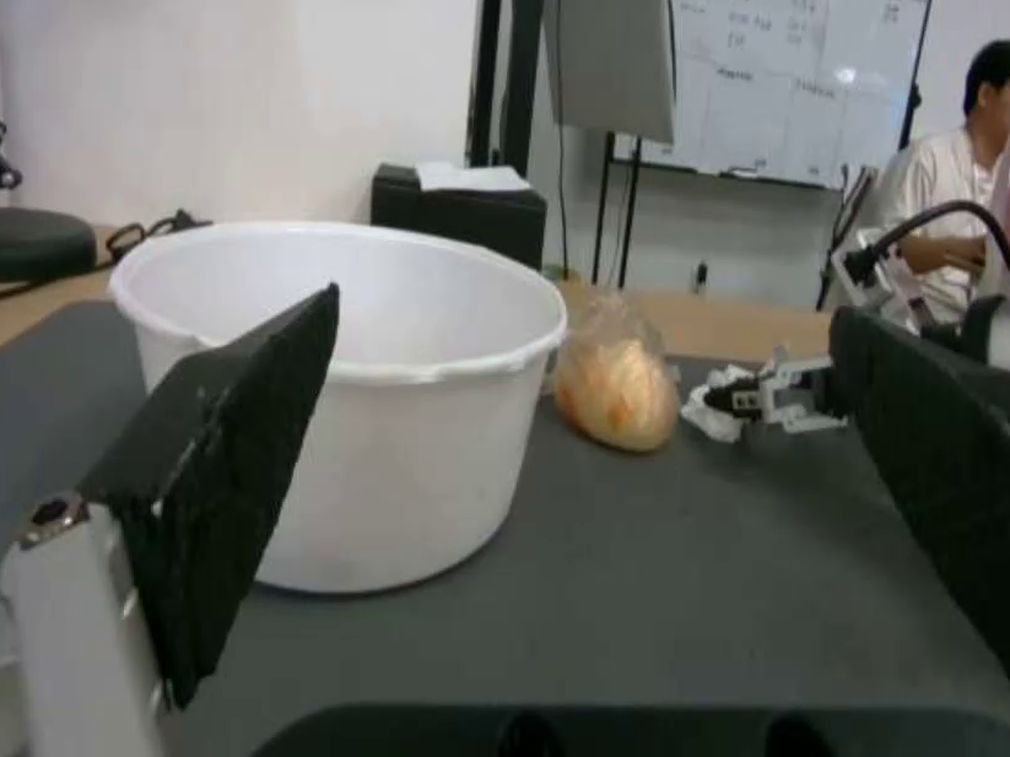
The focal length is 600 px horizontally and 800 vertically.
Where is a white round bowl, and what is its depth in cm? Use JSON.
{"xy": [352, 390], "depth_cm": 23.1}
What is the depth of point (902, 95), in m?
3.032
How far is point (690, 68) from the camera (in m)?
2.832
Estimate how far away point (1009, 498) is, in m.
0.081
